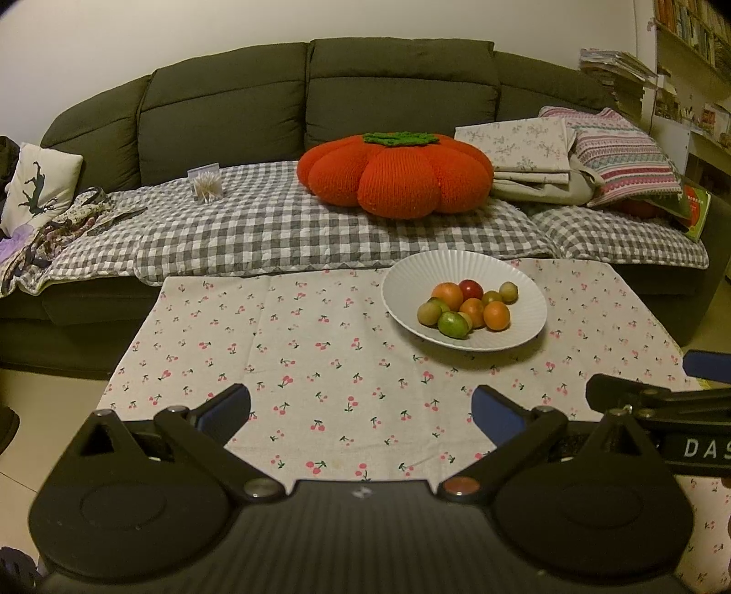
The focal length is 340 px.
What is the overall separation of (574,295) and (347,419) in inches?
15.75

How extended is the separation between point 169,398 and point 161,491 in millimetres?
332

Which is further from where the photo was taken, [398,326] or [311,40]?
[311,40]

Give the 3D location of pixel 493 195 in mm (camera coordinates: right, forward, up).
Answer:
(296, 693, 252)

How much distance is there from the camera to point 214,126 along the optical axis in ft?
2.825

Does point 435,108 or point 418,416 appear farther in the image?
point 435,108

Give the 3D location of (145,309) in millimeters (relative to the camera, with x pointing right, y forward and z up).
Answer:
(-400, 541, -2)

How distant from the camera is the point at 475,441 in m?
0.290

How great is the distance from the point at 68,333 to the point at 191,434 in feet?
2.756

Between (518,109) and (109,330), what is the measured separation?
4.180ft

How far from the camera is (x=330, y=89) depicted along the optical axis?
869mm

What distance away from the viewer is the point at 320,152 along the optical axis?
576 mm

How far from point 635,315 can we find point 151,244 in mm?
818

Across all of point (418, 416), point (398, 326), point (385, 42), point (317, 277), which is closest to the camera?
point (418, 416)

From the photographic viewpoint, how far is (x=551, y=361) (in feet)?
1.190

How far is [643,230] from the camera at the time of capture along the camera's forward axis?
57.0 centimetres

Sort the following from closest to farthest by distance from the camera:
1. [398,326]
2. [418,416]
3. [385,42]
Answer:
[418,416], [398,326], [385,42]

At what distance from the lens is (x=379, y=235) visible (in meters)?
0.532

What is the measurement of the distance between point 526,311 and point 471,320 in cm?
8.0

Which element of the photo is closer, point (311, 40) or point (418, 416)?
point (418, 416)

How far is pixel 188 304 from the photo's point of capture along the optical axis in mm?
472

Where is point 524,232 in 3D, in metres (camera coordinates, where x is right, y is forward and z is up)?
(0.294, 0.554, 0.135)

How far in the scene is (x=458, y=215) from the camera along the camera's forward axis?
57.3 cm
